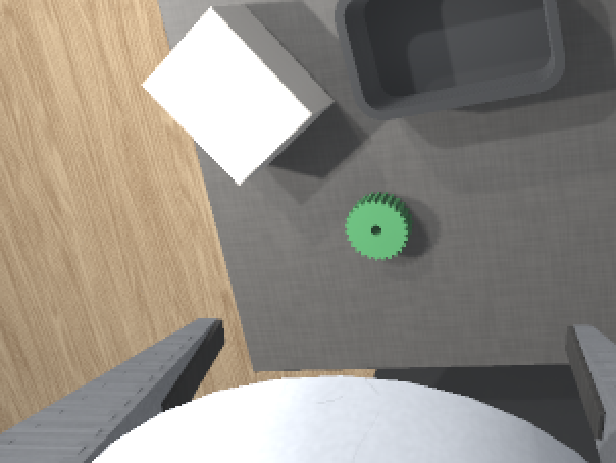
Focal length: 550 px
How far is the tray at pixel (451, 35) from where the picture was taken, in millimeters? 347 mm.
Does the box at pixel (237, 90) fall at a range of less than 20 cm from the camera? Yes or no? No.
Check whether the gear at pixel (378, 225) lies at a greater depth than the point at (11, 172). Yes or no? No.
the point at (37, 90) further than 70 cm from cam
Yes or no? Yes.
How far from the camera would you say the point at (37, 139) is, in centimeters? 162 cm.
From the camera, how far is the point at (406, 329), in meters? 0.46 m.
